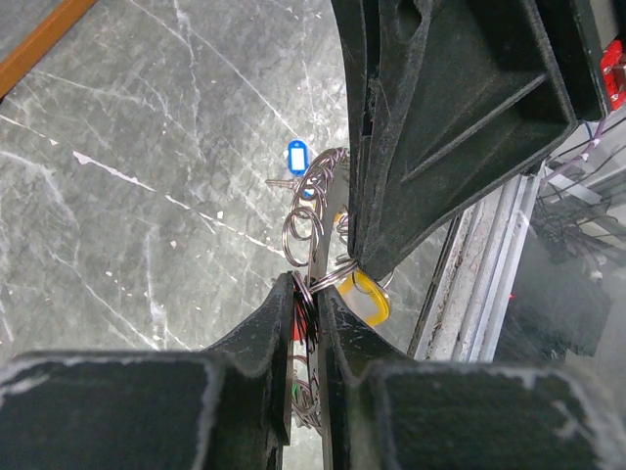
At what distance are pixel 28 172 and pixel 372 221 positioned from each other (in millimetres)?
436

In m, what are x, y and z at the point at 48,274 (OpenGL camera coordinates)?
(-0.266, -0.037, -0.382)

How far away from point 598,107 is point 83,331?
425 millimetres

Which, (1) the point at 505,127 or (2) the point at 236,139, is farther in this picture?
(2) the point at 236,139

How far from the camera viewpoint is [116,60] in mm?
465

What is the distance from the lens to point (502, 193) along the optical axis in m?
0.51

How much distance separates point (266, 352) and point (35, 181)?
44.2 cm

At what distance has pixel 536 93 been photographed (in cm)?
11.2

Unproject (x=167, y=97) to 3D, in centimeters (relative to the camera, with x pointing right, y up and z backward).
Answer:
(-17.5, 17.0, -46.3)

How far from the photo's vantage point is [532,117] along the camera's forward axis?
121mm

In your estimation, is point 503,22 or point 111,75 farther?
point 111,75

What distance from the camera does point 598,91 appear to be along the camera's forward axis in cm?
10.5

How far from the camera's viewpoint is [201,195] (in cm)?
43.5

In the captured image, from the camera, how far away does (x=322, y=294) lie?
125 mm

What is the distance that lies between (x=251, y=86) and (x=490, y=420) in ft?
1.68

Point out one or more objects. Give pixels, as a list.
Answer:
- yellow-tagged key [364,297]

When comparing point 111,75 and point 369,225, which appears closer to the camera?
point 369,225

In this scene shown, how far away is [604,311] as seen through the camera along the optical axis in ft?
1.62
